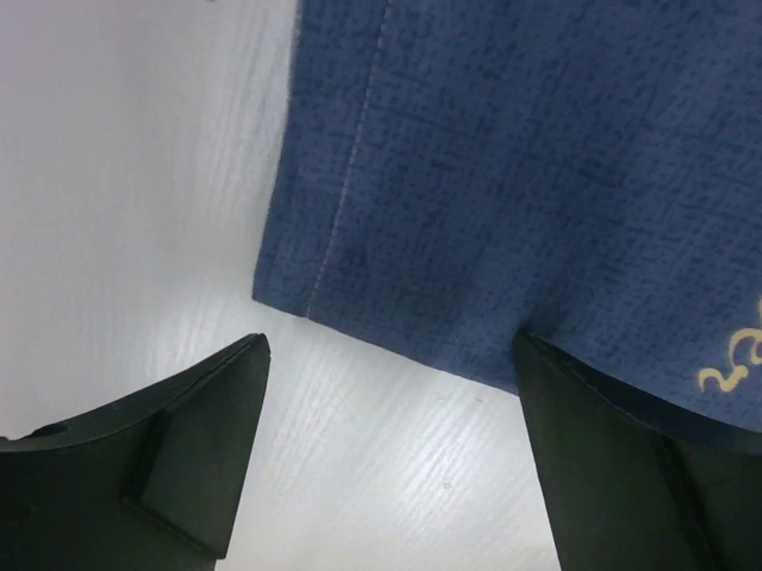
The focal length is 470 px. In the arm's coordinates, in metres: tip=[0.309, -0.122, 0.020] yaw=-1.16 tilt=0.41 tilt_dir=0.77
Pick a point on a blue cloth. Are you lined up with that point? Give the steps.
Blue cloth: at (501, 167)
Going straight down, the gripper lands at: (391, 339)
Offset right in the picture ~ 0.030 m
Offset up in the picture ~ 0.057 m
Picture right, in the arm's axes = (cos(yaw), sin(yaw)) = (cos(-1.16), sin(-1.16)) = (0.399, -0.917)
Picture up, in the arm's axes = (-sin(yaw), cos(yaw)) = (0.917, 0.399)
Move = offset right * picture right + offset up * picture up = 0.030 * (0.399, -0.917) + 0.057 * (0.917, 0.399) = (0.064, -0.005) m
New position = tip + move = (0.309, -0.122) + (0.064, -0.005) = (0.373, -0.127) m
Distance to move = sqrt(0.064**2 + (-0.005)**2) = 0.064 m
Lined up (within 0.02 m)? 0.064 >= 0.02, so no
